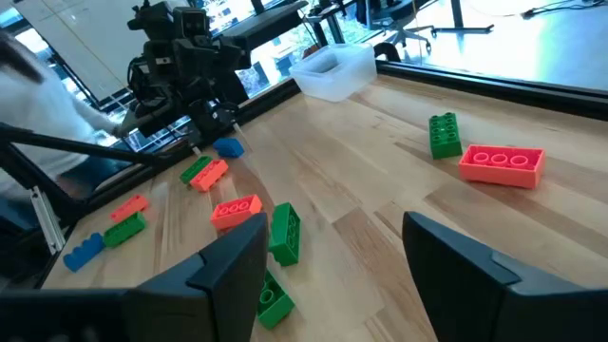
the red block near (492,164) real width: 3.6 centimetres
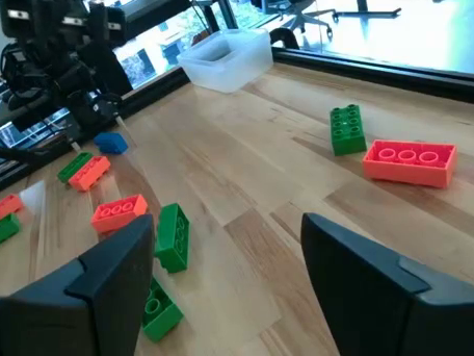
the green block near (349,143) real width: 3.1 centimetres
